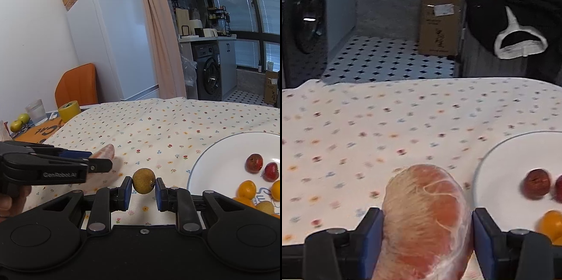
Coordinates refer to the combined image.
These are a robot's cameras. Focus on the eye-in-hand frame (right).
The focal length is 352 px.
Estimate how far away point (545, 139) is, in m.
0.335
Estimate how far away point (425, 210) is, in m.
0.133
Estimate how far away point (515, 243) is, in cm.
10.2
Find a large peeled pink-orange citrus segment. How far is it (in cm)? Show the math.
Pixel: (424, 233)
Edge pixels: (383, 239), (466, 265)
Apparent size = √((466 - 383)² + (265 - 239)²) = 87 px
Physical size ≈ 3.2 cm
Depth = focal length · physical size / apparent size = 352 · 3.2 / 87 = 12.9 cm
